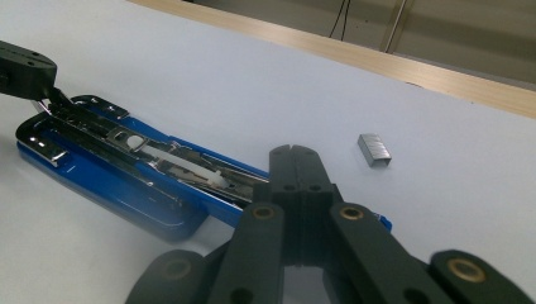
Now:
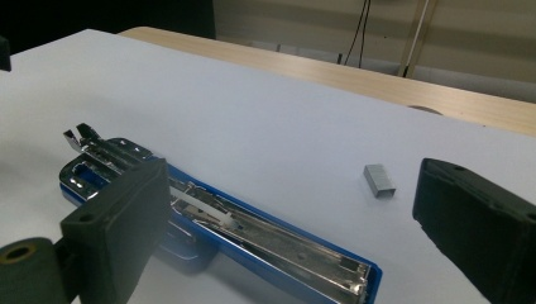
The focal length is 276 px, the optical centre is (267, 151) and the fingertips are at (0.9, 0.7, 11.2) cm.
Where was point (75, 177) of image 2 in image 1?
[36, 136]
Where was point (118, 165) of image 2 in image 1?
[87, 126]
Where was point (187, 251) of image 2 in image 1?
[172, 217]
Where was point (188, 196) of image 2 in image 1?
[172, 156]
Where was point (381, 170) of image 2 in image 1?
[376, 140]
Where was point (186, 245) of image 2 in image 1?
[170, 210]
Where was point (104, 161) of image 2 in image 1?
[70, 122]
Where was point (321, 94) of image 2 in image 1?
[311, 62]
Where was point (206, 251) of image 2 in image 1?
[193, 217]
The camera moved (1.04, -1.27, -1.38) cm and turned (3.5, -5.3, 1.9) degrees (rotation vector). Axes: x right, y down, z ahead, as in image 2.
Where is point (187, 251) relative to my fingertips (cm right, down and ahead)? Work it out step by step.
In image 1: (172, 217)
Lens distortion: small
Without the rotation = (172, 217) rotated by (-3.5, 5.3, -1.9) degrees = (201, 236)
Parallax in y = 236 − 251 = -15 px
Pixels from centre = 236 − 151 = 85 px
Depth = (focal length × move down − pixels from centre × move ahead) / parallax = (276 × (-1.27) − 85 × (-1.38)) / (-15) = (-350.52 − (-117.3)) / (-15) = -233.22 / (-15) = 15.5 cm
Right of the camera = (x − centre x) × depth / focal length = (187 − 267) × 15.5 / 276 = -4.5 cm
Down from the camera = (y − centre y) × depth / focal length = (251 − 151) × 15.5 / 276 = 5.6 cm
From the fingertips = (right, down, depth) − fingertips = (-4.5, 5.6, 15.5) − (0.9, 0.7, 11.2) = (-5.4, 4.9, 4.3) cm
If I closed now, would that point be between the fingertips? no
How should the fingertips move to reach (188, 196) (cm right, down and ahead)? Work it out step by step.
In image 1: (172, 156)
Lens distortion: small
Without the rotation = (172, 156) rotated by (-3.5, 5.3, -1.9) degrees = (200, 175)
Parallax in y = 175 − 196 = -21 px
Pixels from centre = 175 − 151 = 24 px
Depth = (focal length × move down − pixels from centre × move ahead) / parallax = (276 × (-1.27) − 24 × (-1.38)) / (-21) = (-350.52 − (-33.12)) / (-21) = -317.4 / (-21) = 15.1 cm
Right of the camera = (x − centre x) × depth / focal length = (188 − 267) × 15.1 / 276 = -4.3 cm
Down from the camera = (y − centre y) × depth / focal length = (196 − 151) × 15.1 / 276 = 2.5 cm
From the fingertips = (right, down, depth) − fingertips = (-4.3, 2.5, 15.1) − (0.9, 0.7, 11.2) = (-5.2, 1.8, 3.9) cm
If I closed now, would that point be between the fingertips? no
